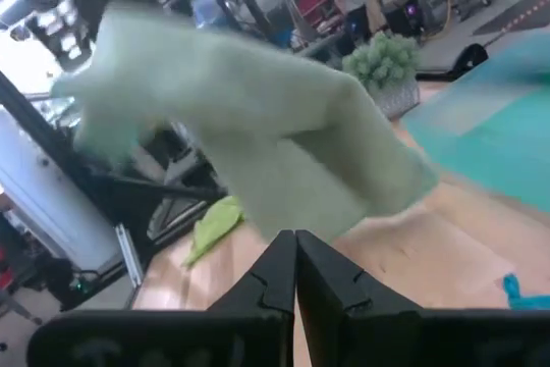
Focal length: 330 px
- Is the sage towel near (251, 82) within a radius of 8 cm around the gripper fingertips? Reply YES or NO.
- NO
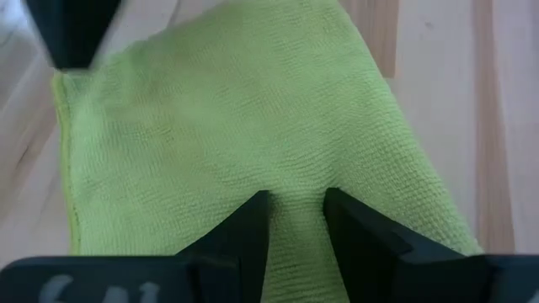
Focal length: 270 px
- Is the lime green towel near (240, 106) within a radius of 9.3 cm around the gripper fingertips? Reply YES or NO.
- YES
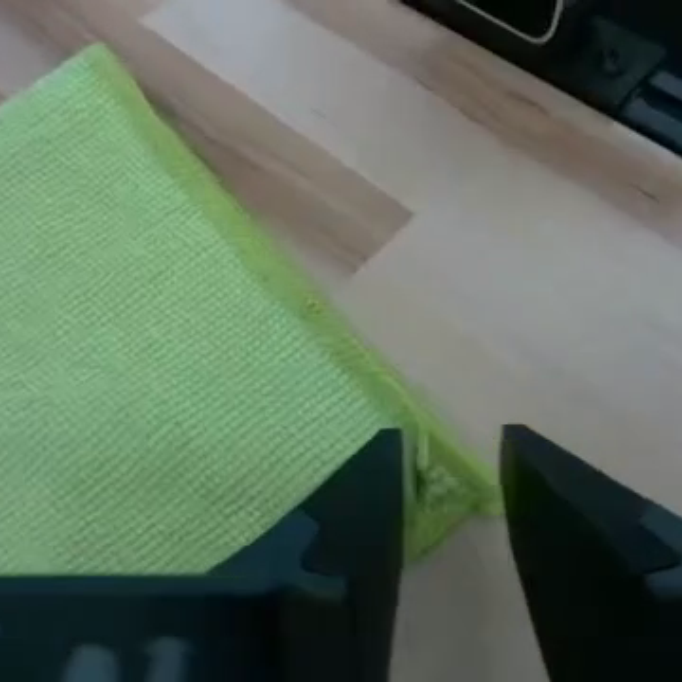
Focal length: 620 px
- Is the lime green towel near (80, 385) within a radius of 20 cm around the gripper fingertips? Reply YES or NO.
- YES
